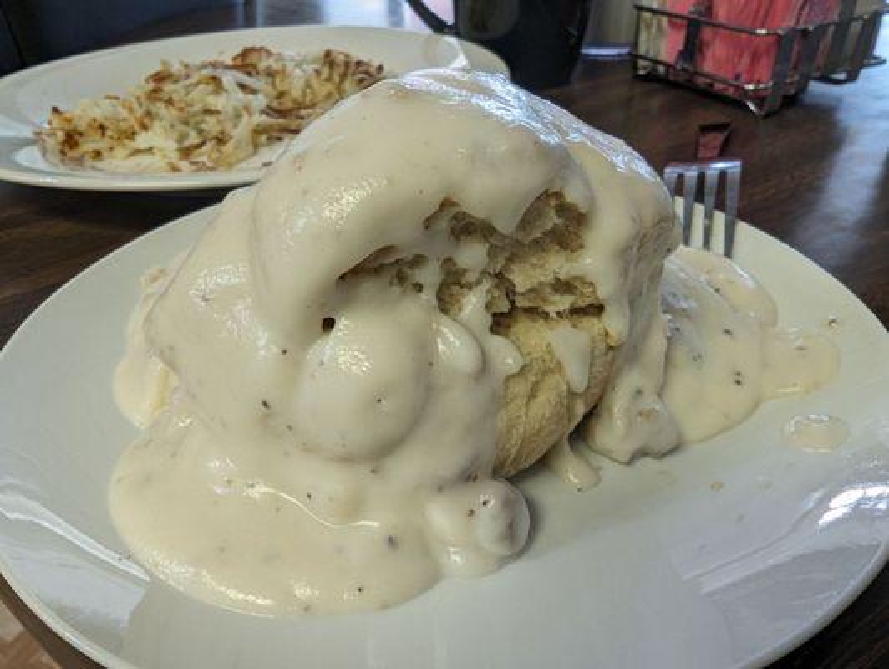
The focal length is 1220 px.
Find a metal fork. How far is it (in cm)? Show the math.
Pixel: (709, 198)
Edges: (695, 163), (727, 256)
Span in the image = √((727 - 695)² + (256 - 163)²) = 98 px
True span ≈ 3.5 cm
Distance from the camera = focal length × true span / span in the image = 1220 × 3.5 / 98 = 43.6 cm
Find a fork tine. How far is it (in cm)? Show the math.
Pixel: (731, 208)
Edges: (727, 256), (734, 166)
Span in the image = √((734 - 727)² + (256 - 166)²) = 90 px
True span ≈ 3.2 cm
Distance from the camera = focal length × true span / span in the image = 1220 × 3.2 / 90 = 43.4 cm
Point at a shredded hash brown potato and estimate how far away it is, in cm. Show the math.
Pixel: (206, 111)
Edges: (42, 148), (380, 71)
Span in the image = √((380 - 42)² + (148 - 71)²) = 347 px
True span ≈ 15.3 cm
Distance from the camera = focal length × true span / span in the image = 1220 × 15.3 / 347 = 53.8 cm
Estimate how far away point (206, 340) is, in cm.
32.7
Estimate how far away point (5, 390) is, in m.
0.347
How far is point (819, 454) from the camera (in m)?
0.333
